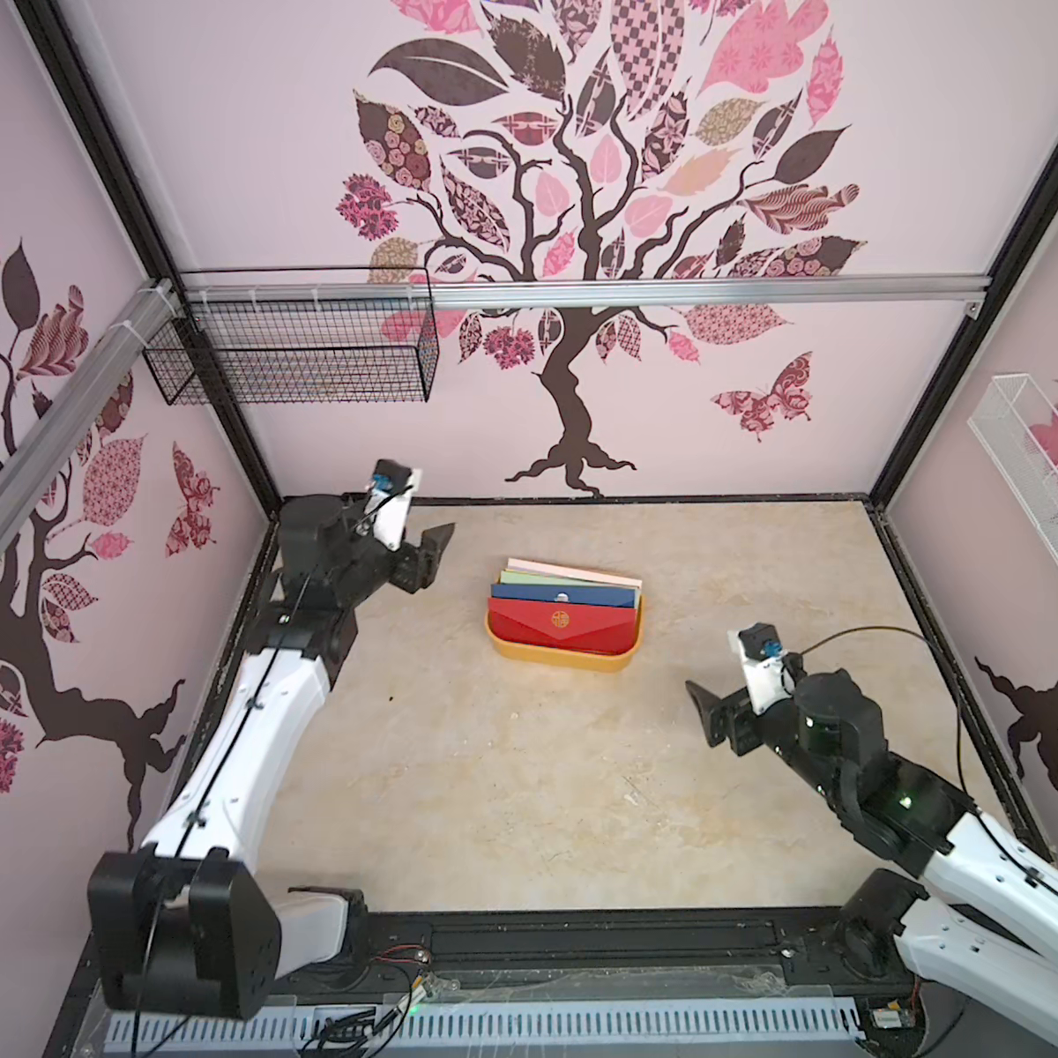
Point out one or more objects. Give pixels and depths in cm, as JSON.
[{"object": "red envelope", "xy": [545, 624], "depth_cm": 94.8}, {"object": "navy blue envelope", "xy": [592, 596], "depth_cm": 98.5}, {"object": "mint green envelope", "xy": [509, 577], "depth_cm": 102.6}, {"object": "pink envelope", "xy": [544, 569], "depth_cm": 104.8}, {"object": "yellow plastic storage box", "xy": [519, 650], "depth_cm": 95.9}, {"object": "black wire basket", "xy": [197, 357], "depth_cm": 101.0}]
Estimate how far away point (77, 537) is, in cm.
77.4
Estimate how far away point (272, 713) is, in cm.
49.7
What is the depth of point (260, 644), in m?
0.548
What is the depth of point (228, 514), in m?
1.124
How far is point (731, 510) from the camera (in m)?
1.206
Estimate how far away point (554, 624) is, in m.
0.944
